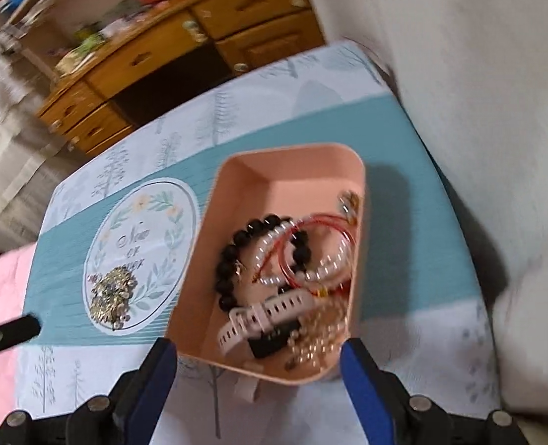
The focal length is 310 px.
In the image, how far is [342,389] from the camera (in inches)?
7.22

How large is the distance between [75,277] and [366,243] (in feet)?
1.29

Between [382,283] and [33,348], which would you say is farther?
[33,348]

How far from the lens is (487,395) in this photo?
14.0cm

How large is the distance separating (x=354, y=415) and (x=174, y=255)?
23.0 cm

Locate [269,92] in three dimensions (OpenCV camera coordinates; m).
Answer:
(-0.004, -0.175, 0.381)

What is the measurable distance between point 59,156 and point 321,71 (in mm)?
1381

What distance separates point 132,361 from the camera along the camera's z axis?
261 millimetres

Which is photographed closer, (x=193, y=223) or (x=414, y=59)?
(x=414, y=59)

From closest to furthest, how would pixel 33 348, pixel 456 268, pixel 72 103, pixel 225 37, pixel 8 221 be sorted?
pixel 456 268 < pixel 33 348 < pixel 225 37 < pixel 72 103 < pixel 8 221

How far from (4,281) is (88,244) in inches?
34.22

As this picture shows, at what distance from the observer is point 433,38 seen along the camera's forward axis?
0.15m

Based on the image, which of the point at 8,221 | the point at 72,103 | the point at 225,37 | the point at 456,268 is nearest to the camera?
the point at 456,268

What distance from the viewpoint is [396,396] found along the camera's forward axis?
0.07 metres

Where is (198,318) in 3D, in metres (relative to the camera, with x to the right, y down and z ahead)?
(-0.061, 0.077, 0.232)

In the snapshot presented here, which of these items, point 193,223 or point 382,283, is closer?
point 382,283

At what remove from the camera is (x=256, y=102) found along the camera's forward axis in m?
0.38

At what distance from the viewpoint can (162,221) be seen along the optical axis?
1.110 feet

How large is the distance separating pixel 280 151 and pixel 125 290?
0.749 ft

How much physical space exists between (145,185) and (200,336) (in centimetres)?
24.3

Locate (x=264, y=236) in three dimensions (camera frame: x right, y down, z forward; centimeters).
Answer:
(-0.8, 1.2, 26.6)

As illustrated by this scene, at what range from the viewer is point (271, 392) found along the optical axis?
201mm

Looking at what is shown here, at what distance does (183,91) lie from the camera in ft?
4.62
